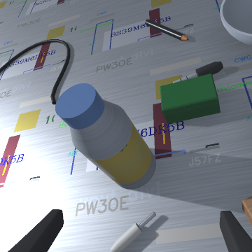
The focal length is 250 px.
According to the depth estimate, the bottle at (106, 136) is 18cm from the camera.
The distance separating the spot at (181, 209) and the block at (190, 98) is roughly 11cm.
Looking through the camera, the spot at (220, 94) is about 26cm away.
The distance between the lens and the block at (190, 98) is 24cm.
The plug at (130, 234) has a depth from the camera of 21cm.
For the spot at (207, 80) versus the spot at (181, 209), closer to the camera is the spot at (181, 209).
